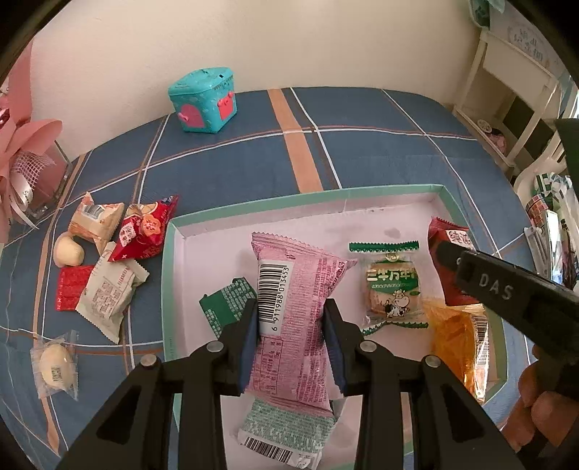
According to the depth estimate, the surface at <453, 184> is 9.4in from the camera.
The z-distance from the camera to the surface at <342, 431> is 5.0in.
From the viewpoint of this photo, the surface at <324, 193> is 7.7in away.
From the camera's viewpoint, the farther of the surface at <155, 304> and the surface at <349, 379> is the surface at <155, 304>.
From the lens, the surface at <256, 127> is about 10.9in away.
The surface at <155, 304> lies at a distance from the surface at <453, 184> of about 15.2in.
